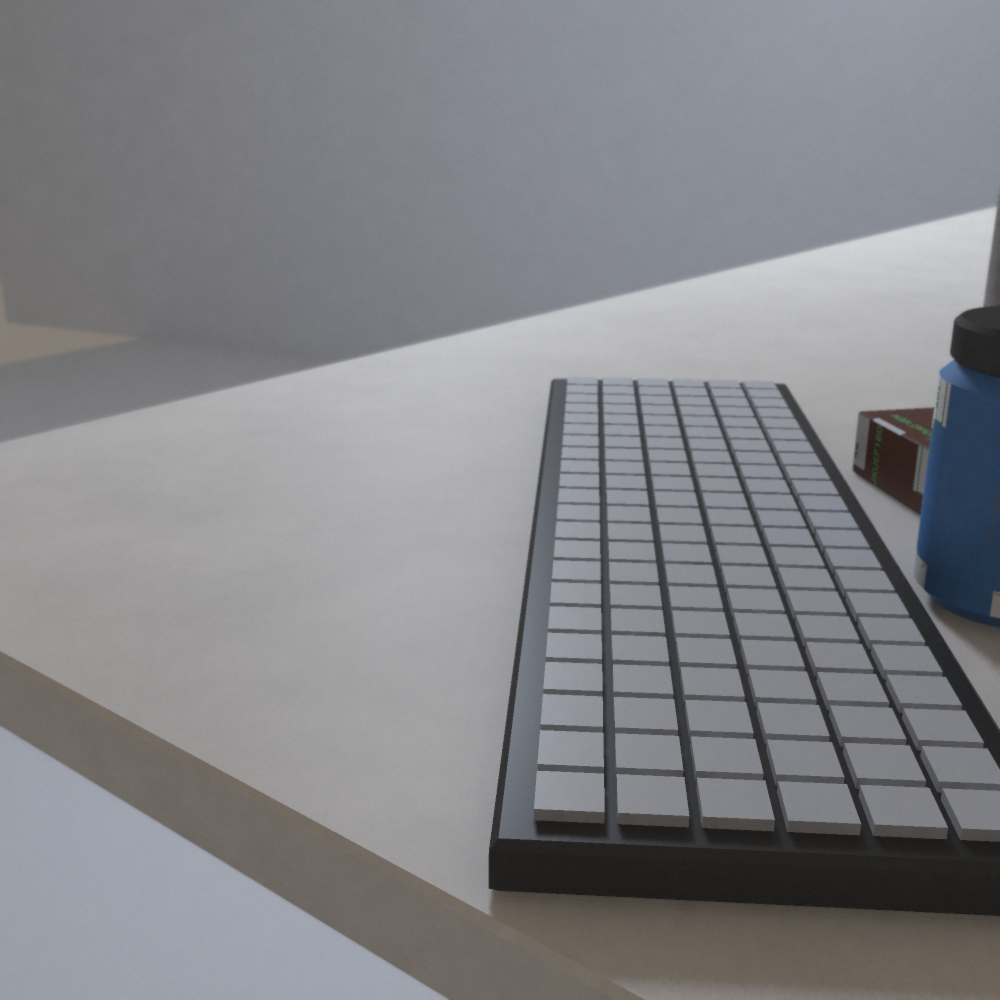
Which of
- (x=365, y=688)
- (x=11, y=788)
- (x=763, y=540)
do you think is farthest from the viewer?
(x=11, y=788)

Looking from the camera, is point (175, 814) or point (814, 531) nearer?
point (175, 814)

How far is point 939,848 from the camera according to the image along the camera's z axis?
26.7 centimetres

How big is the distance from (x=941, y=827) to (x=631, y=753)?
72mm

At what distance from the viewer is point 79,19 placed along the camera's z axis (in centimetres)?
486.5

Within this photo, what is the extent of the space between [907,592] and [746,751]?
0.419 feet

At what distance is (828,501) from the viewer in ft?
1.556

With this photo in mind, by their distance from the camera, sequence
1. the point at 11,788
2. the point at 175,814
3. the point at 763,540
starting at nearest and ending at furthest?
the point at 175,814 → the point at 763,540 → the point at 11,788

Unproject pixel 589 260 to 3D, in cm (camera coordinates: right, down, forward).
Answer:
(31.5, -84.3, 427.9)

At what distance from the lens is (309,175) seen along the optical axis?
15.235ft

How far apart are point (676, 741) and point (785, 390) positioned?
38.3 cm

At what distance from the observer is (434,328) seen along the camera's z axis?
4.618 metres

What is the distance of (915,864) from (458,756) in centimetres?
12.1

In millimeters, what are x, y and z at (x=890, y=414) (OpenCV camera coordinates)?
(176, -38, 547)

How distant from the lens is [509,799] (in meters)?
0.284

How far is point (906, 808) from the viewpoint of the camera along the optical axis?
0.277 meters

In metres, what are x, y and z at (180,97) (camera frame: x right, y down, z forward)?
(-1.256, -1.583, 4.779)

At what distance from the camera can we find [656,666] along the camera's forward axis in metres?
0.342

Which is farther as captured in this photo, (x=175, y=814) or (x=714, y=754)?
(x=175, y=814)

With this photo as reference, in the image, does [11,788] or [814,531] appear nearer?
[814,531]

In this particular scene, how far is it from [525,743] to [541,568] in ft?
0.378

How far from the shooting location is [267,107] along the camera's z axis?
463.0 centimetres

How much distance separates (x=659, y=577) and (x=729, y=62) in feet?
12.514
